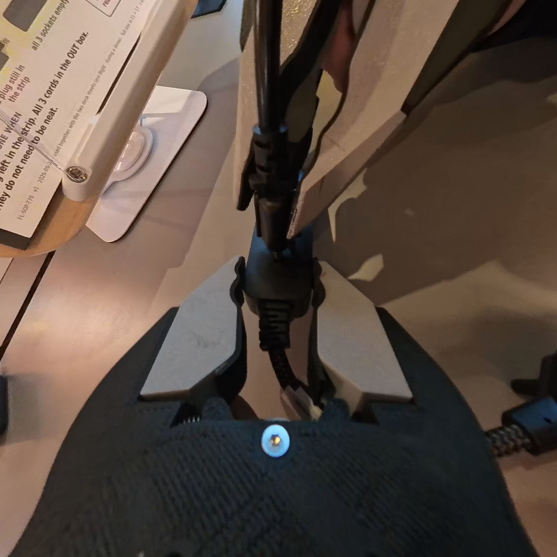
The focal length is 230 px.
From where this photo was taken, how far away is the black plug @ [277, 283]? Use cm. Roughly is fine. 13 centimetres
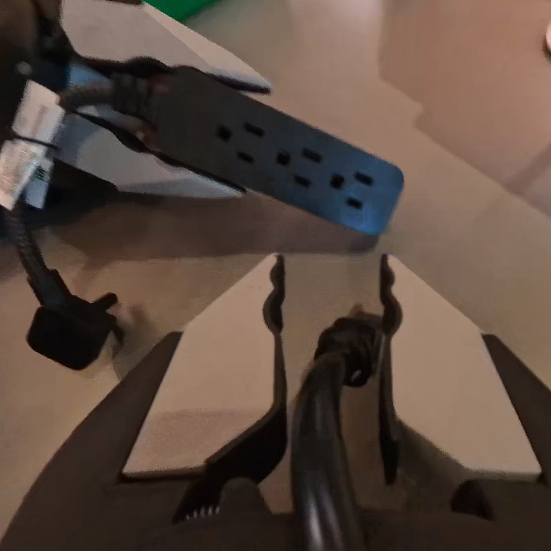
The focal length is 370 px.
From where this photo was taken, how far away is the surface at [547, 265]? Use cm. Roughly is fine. 16 centimetres
